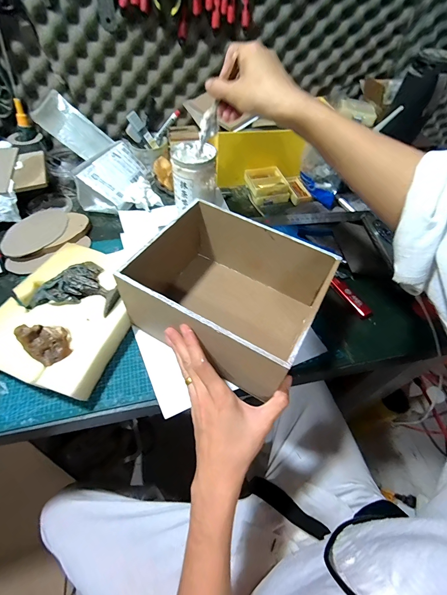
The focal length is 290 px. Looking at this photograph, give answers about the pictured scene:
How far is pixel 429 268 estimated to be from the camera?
26.6 cm

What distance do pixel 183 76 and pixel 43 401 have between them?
64.2 centimetres

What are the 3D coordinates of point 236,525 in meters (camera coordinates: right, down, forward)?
(0.020, 0.352, 0.448)

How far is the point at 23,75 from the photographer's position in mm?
543

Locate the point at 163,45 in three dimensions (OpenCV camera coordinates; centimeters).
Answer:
(-11.3, -47.5, 54.7)

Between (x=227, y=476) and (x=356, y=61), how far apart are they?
834 mm

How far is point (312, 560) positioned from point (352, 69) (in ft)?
2.912

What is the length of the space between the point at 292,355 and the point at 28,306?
0.354m

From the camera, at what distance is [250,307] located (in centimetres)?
44.1

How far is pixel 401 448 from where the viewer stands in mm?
1055

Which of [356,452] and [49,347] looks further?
[356,452]

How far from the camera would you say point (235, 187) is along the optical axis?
649mm

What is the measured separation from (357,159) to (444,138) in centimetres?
86.0

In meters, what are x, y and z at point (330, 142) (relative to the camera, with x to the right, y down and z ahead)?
(0.111, -0.160, 0.301)

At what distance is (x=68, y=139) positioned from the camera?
53.8cm

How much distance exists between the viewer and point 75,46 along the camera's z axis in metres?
0.527

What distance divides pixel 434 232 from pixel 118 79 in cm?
63.6

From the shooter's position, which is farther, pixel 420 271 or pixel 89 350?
pixel 89 350

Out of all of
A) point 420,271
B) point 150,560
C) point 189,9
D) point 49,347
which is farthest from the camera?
point 189,9

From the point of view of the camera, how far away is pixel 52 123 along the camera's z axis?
53.4cm

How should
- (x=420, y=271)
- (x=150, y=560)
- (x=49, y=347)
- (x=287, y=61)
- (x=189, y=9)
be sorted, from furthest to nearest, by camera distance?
(x=287, y=61) > (x=189, y=9) > (x=150, y=560) > (x=49, y=347) > (x=420, y=271)

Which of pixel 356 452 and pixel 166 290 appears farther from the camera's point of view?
pixel 356 452

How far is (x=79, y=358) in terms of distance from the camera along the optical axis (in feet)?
1.142
